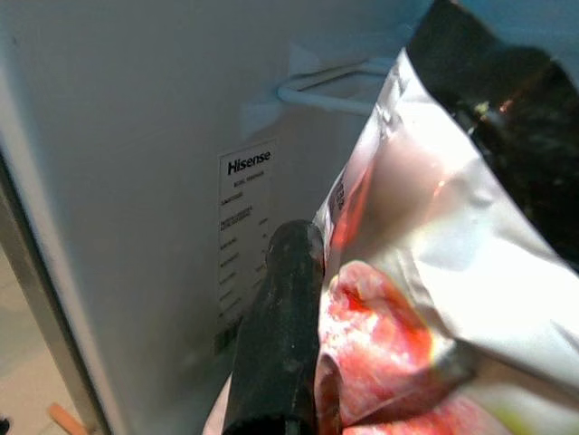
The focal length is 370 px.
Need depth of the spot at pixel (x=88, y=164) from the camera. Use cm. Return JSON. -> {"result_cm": 9.4}
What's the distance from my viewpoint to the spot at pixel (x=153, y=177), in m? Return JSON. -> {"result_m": 0.111}
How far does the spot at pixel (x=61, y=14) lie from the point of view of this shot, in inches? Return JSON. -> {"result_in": 3.0}
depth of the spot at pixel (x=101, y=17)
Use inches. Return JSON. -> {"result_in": 3.2}
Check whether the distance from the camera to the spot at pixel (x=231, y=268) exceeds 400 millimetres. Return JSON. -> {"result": false}
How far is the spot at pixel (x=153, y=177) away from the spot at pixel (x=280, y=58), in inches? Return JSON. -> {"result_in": 2.6}
